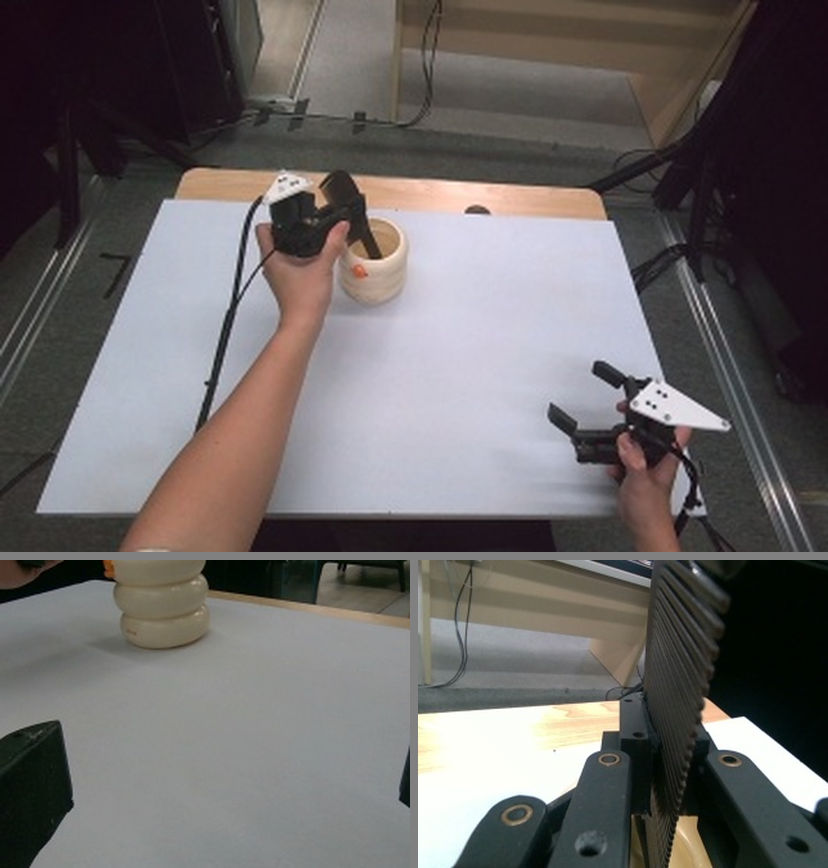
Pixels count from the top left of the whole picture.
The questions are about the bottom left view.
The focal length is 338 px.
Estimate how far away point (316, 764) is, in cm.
20.7
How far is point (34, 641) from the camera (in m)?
0.418
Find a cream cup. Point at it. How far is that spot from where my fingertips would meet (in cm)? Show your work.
Where the fingertips would meet: pixel (238, 757), depth ≈ 11.2 cm
Cream cup: pixel (163, 601), depth ≈ 33.3 cm
Ahead = object depth − fingertip depth = 33.3 − 11.2 = 22.1 cm
Right of the fingertips ≈ -5.7 cm
Down from the fingertips ≈ -14.2 cm
Straight-line distance = √(ahead² + right² + down²) = √(22.1² + (-5.7)² + (-14.2)²) = 26.9 cm
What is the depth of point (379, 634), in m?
0.366
